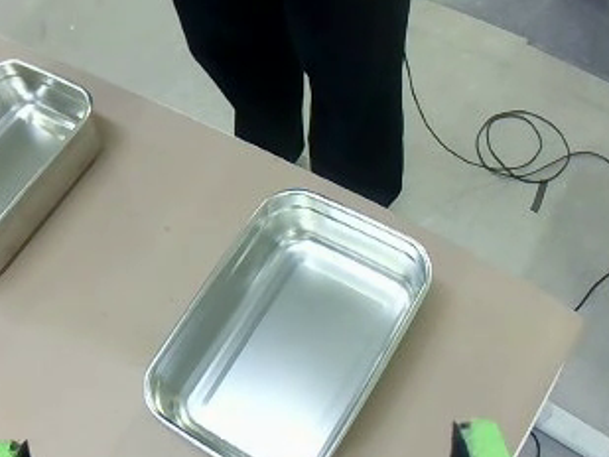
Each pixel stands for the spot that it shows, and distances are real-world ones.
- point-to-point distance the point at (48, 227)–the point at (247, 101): 77cm
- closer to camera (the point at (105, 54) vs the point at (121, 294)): the point at (121, 294)
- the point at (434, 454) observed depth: 45cm
